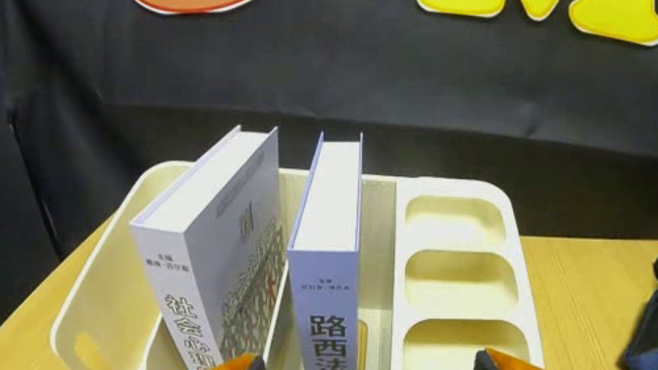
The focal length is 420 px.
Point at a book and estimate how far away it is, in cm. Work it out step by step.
Pixel: (328, 221)
Edges: (291, 285), (356, 286)
Size in the image = √((356 − 291)² + (286 − 285)²) = 65 px
Actual size ≈ 2.8 cm
Depth = focal length × actual size ÷ size in the image = 420 × 2.8 ÷ 65 = 18.1 cm
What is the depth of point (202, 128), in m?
0.526
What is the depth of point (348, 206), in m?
0.199
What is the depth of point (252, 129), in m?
0.520
